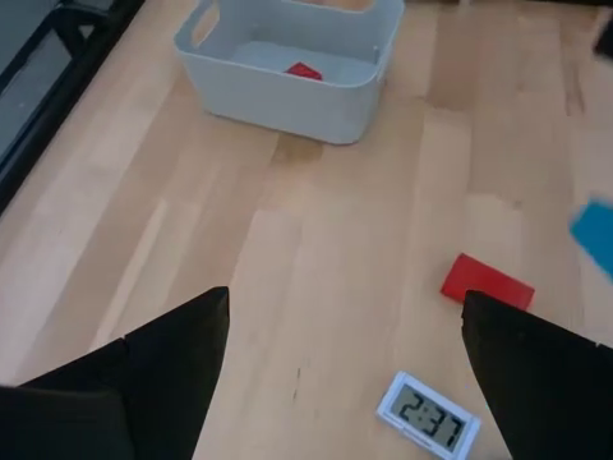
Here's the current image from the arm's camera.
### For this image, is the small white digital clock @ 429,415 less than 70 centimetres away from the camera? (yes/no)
yes

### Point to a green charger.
can't see any green charger

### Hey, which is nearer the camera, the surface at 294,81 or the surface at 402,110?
the surface at 294,81

